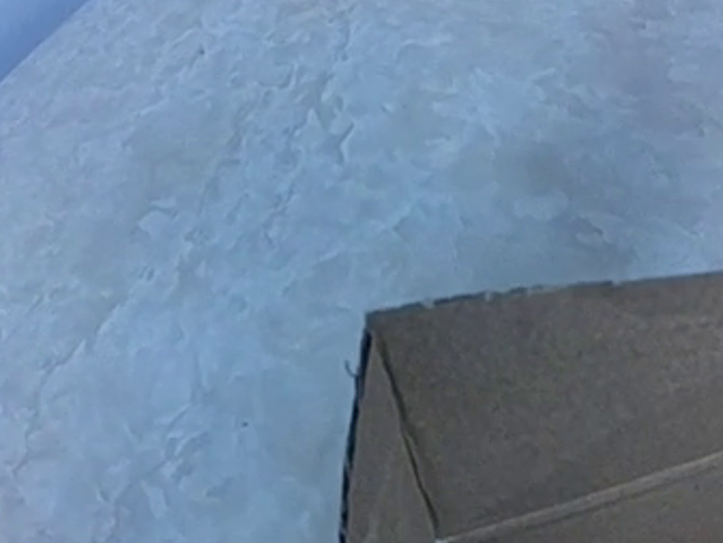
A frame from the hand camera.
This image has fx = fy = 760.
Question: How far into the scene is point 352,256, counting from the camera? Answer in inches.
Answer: I'd estimate 13.2 inches.

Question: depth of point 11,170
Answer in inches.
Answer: I'd say 16.2 inches.

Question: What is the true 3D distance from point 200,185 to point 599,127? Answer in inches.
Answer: Close to 7.9 inches.

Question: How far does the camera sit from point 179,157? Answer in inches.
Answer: That's 15.4 inches.

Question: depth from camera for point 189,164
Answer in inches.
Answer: Close to 15.3 inches.

